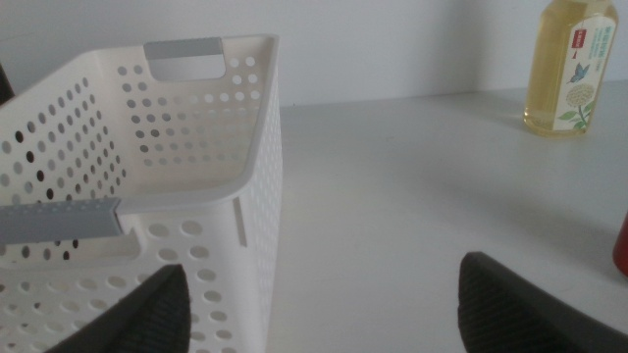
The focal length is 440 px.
Which side of the dustbin is its far side from the gripper, right or left, as the camera sees it? -> left
Suppose a hand passes sideways just in front of the lens, blocking the dustbin earlier than the tea bottle at (575, 68). From which side, left or right, did it enter? -> left
